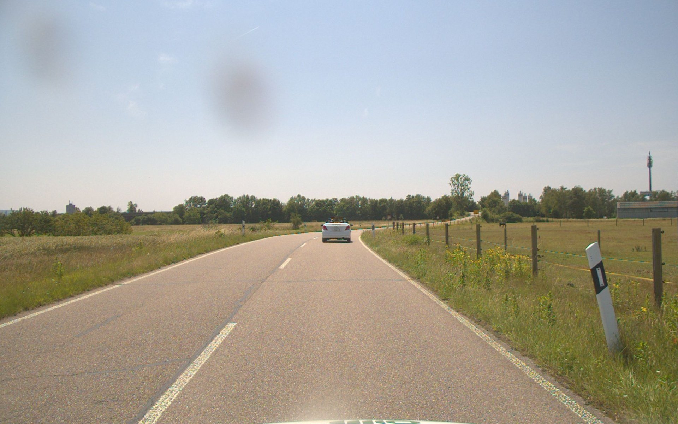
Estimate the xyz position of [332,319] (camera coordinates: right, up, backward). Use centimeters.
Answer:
(-17, -154, -827)

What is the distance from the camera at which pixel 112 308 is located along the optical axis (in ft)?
30.2

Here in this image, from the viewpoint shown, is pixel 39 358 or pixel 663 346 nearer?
pixel 663 346

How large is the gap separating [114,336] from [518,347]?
494 cm

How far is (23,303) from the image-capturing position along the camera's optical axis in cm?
918

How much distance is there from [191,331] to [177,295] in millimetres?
3528

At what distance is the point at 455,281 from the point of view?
1082cm

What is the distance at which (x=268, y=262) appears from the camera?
711 inches

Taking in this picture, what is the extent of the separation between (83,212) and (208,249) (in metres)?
50.5

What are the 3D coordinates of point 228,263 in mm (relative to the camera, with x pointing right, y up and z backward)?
(-3688, -1644, -18099)

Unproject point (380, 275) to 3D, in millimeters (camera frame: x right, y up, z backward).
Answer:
(916, -1609, -14327)

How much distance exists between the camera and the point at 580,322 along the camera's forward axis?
24.3 feet

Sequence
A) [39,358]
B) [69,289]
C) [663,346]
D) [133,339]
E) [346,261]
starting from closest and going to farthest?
[663,346] < [39,358] < [133,339] < [69,289] < [346,261]

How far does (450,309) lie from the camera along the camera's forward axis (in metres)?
9.25

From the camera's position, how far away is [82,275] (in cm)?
1315

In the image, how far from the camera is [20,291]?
10048mm

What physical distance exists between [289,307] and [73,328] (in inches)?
125

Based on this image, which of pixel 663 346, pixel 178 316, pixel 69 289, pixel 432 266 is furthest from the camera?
pixel 432 266

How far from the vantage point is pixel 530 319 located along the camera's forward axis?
7.19 m

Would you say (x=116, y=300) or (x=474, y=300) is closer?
(x=474, y=300)

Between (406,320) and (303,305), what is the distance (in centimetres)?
194

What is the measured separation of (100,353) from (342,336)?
2.78m

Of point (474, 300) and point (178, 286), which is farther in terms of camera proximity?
point (178, 286)
